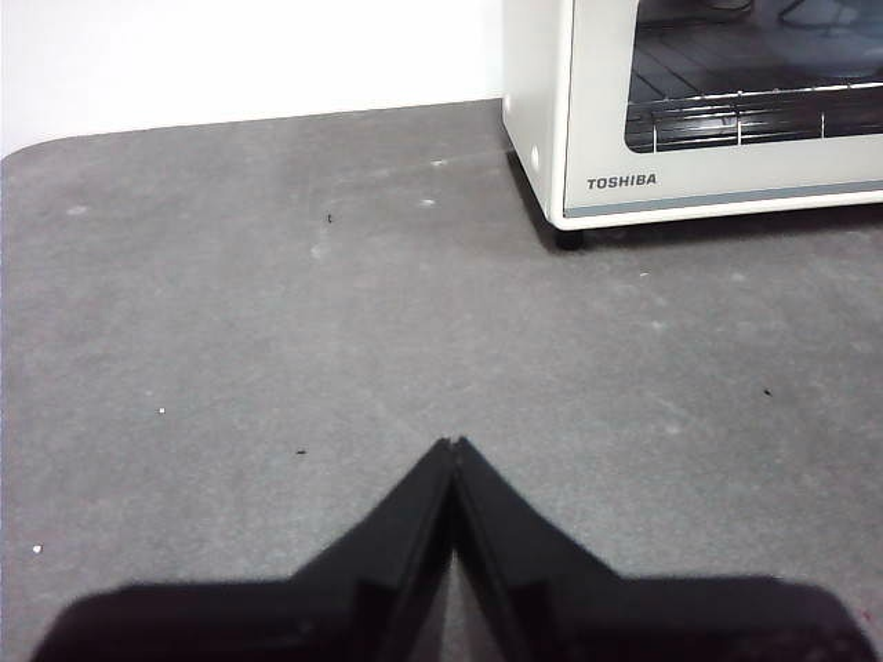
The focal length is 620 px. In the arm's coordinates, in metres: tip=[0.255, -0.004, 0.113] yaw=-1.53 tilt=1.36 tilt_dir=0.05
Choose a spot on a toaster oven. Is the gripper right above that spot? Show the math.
Toaster oven: pixel (651, 111)
Going straight down, the gripper lands: below the image
Error right in the image ≈ 0.114 m
Error up in the image ≈ 0.267 m
Image right, in the arm's axes = (cos(yaw), sin(yaw)) = (cos(-1.53), sin(-1.53)) = (0.041, -0.999)
Image up, in the arm's axes = (-sin(yaw), cos(yaw)) = (0.999, 0.041)
Move = error right × image right + error up × image up = 0.114 × (0.041, -0.999) + 0.267 × (0.999, 0.041) = (0.271, -0.103) m
Target = tip + move = (0.255, -0.004) + (0.271, -0.103) = (0.526, -0.107) m
Length of the move = √(0.271² + (-0.103)²) = 0.290 m
Lined up (within 0.02 m)? 0.290 ≥ 0.02, so no
